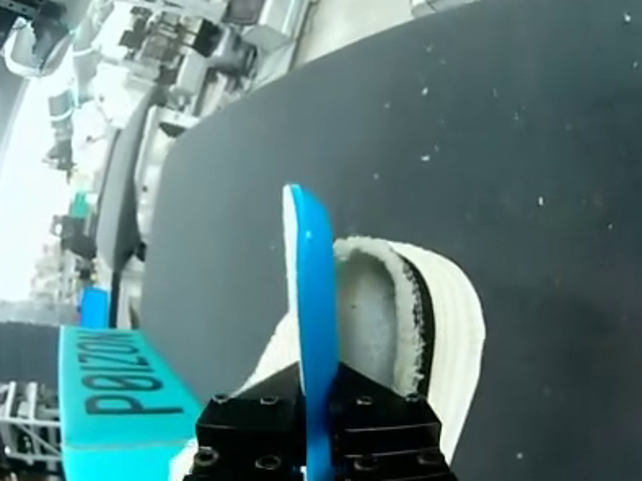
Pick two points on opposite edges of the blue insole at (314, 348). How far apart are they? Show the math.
Physical size ≈ 1.1 cm
Opposite edges: (298, 350), (337, 347)
Size in the image = √((337 − 298)² + (350 − 347)²) = 39 px
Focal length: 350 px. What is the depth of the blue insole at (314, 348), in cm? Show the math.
Depth = focal length × physical size / size in the image = 350 × 1.1 / 39 = 9.9 cm
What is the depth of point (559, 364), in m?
0.105
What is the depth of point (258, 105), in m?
0.332
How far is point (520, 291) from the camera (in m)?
0.125
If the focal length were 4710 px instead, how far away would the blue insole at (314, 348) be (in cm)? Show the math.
Depth = focal length × physical size / size in the image = 4710 × 1.1 / 39 = 132.8 cm
